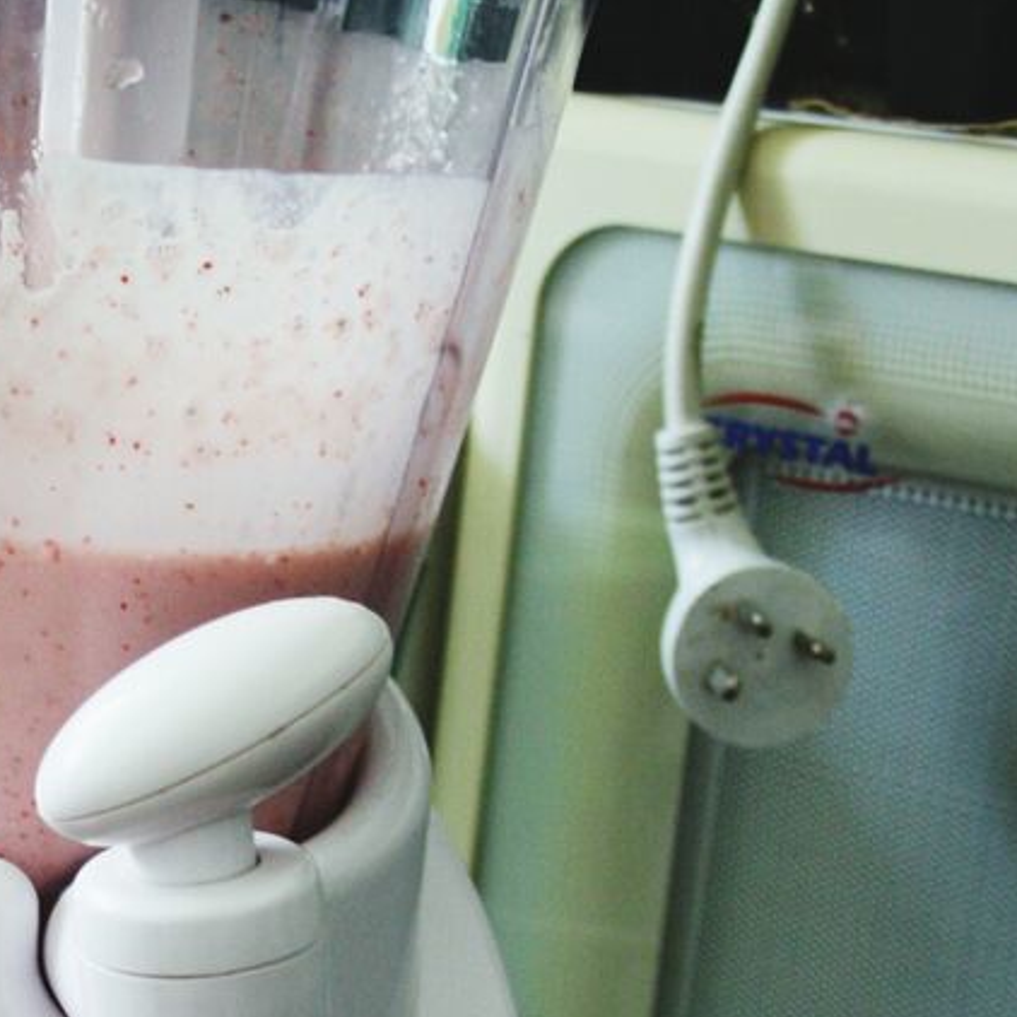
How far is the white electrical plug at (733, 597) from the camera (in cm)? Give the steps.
Opposite edges: (709, 421), (715, 742)
Actual size ~ 7.3 cm
Apparent size = sqrt((715 - 709)**2 + (742 - 421)**2) = 321 px
Focal length ~ 3280 px
Distance = focal length * actual size / apparent size = 3280 * 7.3 / 321 = 74.6 cm
